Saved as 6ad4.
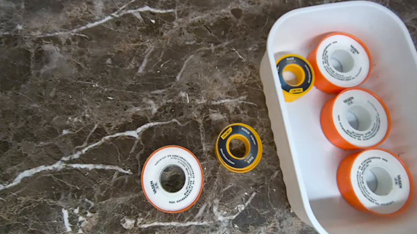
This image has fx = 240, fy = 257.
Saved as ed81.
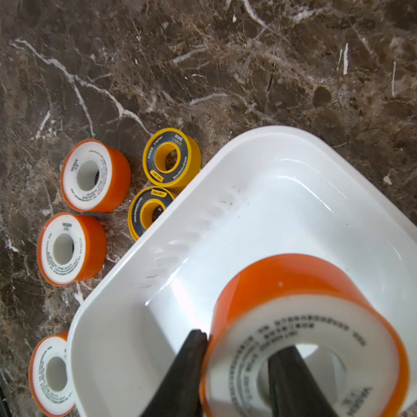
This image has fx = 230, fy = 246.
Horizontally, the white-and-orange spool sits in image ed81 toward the left.
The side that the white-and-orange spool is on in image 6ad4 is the right.
